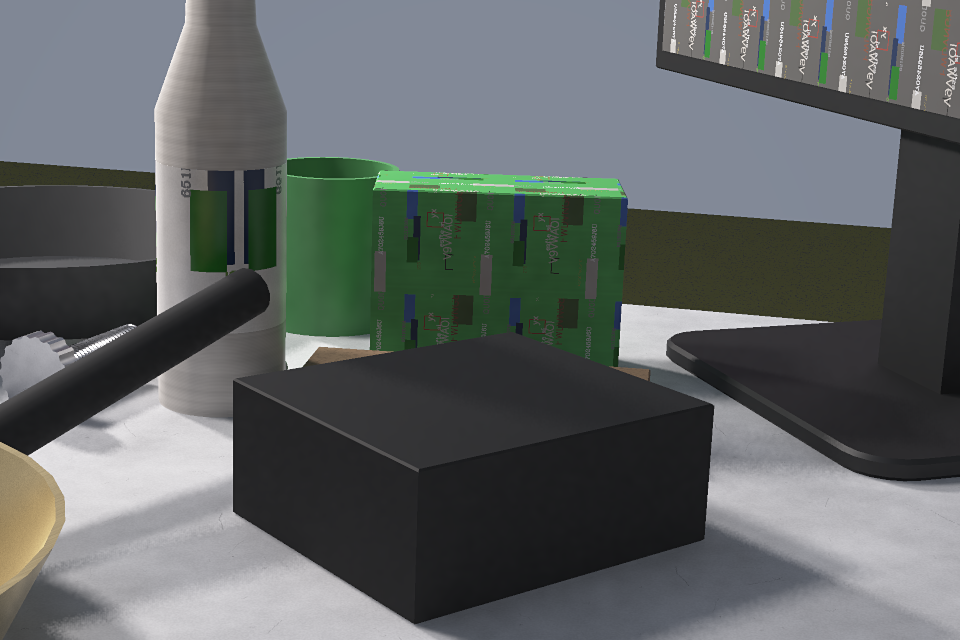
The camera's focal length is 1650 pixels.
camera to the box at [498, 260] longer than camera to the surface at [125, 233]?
Nope.
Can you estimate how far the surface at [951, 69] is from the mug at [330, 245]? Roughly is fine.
Around 0.33 metres.
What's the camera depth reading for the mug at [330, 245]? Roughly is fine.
Around 0.89 metres.
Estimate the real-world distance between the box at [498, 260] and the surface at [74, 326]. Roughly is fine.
Around 0.23 metres.
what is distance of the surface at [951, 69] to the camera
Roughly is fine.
Around 0.76 metres.
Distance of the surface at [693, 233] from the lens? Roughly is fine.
Around 4.91 metres.
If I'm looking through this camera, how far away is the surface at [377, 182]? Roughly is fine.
Around 0.82 metres.
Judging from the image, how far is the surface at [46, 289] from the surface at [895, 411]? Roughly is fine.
Around 0.43 metres.
